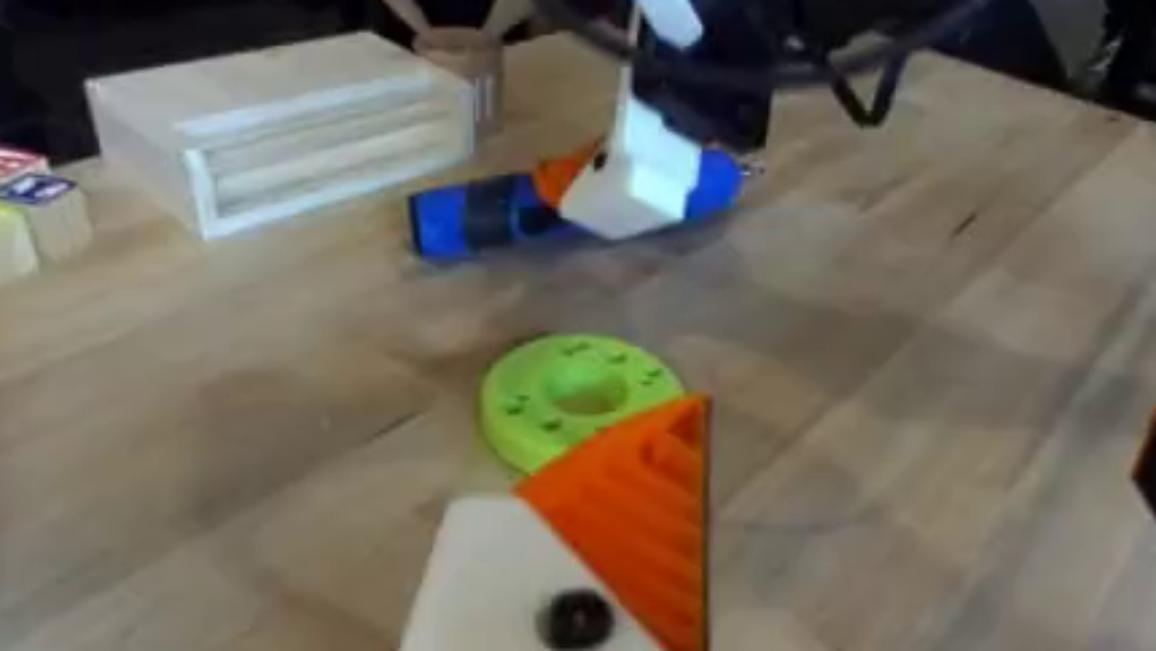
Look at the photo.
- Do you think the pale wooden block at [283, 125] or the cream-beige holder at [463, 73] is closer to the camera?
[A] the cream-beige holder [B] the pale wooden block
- B
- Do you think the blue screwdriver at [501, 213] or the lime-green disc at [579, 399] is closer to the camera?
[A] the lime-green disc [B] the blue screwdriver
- A
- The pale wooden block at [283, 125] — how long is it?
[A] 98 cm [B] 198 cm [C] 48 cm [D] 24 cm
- D
